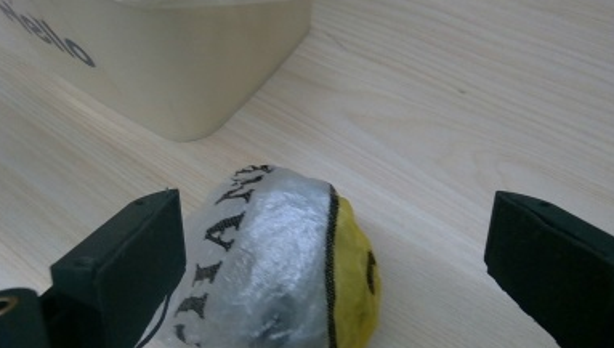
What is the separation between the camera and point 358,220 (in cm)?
17.9

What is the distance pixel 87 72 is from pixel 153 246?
0.489 ft

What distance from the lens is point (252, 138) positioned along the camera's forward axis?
0.666ft

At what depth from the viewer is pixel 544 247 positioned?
0.075 meters

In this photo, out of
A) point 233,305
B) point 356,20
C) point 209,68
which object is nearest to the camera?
point 233,305

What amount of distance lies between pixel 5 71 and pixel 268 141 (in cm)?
18.4

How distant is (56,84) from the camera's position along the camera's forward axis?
221 mm

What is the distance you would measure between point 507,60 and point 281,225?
0.697 feet

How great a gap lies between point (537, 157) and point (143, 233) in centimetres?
21.2

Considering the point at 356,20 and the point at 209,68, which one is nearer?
the point at 209,68

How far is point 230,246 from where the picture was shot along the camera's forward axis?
11.5 cm

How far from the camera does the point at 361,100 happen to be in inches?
8.64

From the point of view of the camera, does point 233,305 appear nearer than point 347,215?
Yes

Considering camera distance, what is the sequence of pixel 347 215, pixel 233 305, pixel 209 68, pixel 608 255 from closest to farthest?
pixel 608 255 < pixel 233 305 < pixel 347 215 < pixel 209 68

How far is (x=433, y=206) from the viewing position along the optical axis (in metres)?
0.184

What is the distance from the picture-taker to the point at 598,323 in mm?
63

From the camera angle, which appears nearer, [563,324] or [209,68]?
[563,324]

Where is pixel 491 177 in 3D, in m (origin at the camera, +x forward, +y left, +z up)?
(0.194, -0.102, -0.002)

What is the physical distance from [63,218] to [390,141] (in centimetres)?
18.1

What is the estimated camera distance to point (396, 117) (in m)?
0.213

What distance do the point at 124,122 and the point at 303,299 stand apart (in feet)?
0.530

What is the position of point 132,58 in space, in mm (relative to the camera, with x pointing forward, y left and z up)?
(148, 75, 49)

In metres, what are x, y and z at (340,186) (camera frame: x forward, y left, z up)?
(0.189, -0.018, -0.007)
